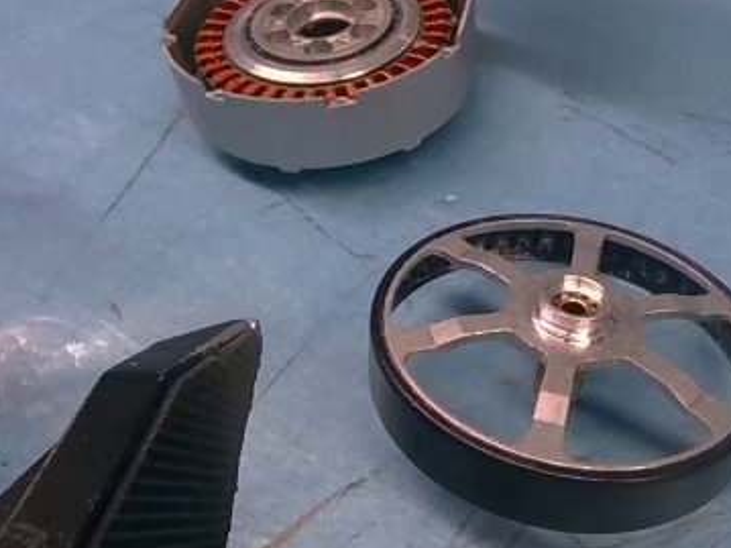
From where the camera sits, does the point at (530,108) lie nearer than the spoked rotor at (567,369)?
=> No.
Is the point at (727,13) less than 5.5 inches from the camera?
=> No.
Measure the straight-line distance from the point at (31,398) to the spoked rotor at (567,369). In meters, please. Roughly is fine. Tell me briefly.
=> The distance separating the point at (31,398) and the spoked rotor at (567,369) is roughly 0.13 meters.
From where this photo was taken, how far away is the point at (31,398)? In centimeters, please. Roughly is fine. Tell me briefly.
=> In this image, the depth of the point at (31,398) is roughly 20 centimeters.
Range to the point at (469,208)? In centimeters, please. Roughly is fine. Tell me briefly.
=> The distance from the camera to the point at (469,208) is 21 centimeters.
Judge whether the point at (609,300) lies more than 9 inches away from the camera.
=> No.
